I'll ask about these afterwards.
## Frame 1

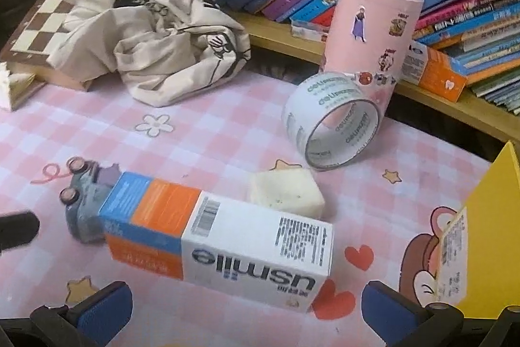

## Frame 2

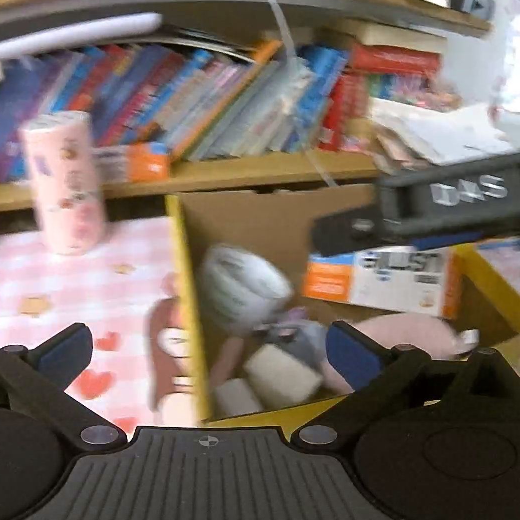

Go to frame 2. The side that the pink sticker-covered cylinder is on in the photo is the left.
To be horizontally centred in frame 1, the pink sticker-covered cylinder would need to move left.
